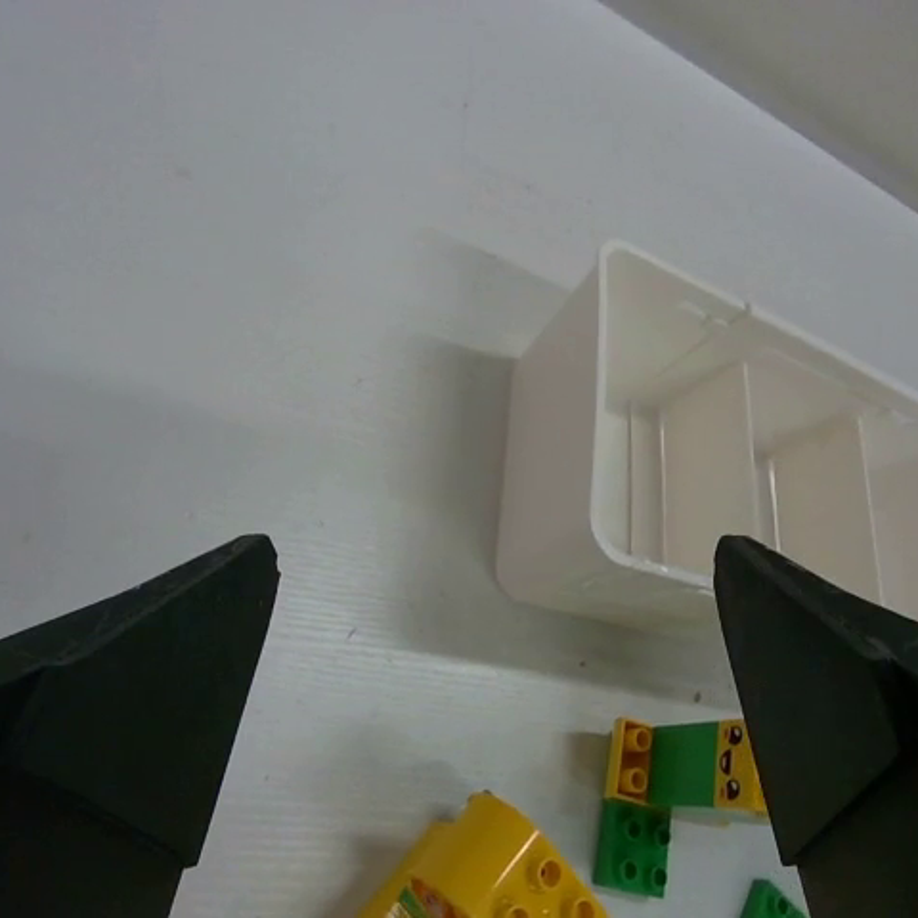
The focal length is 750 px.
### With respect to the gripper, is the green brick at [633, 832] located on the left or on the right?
right

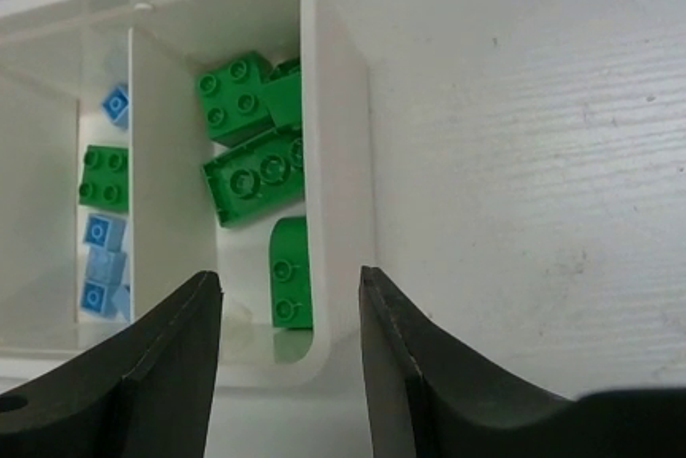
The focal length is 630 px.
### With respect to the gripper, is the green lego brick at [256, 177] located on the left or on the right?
left

